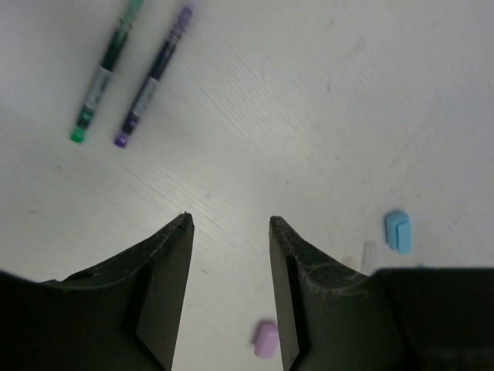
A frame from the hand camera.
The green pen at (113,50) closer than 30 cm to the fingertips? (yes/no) Yes
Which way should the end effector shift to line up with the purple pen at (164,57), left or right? From the hand's current position, the purple pen at (164,57) is to the left.
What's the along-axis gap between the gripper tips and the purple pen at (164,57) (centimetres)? Depth-wise, along the approach, the purple pen at (164,57) lies in front of the fingers by 12.4 cm.
